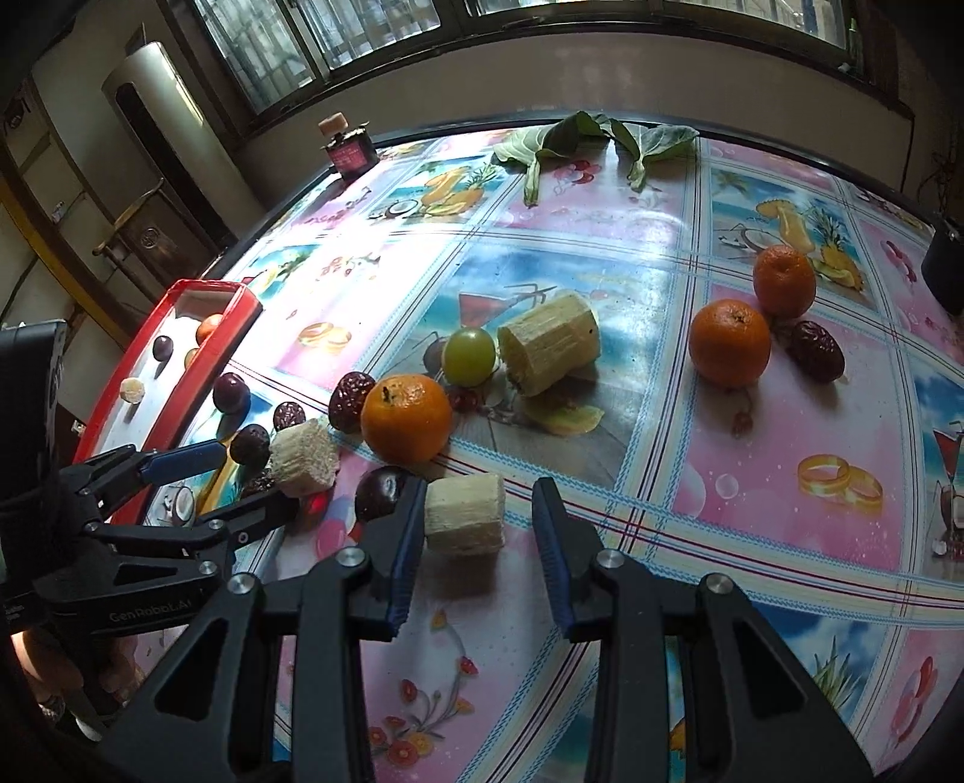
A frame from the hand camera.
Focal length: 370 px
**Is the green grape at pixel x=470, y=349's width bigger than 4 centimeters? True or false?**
False

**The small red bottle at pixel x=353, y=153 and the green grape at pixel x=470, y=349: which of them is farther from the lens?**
small red bottle

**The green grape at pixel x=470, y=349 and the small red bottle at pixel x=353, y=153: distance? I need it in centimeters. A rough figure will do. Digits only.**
39

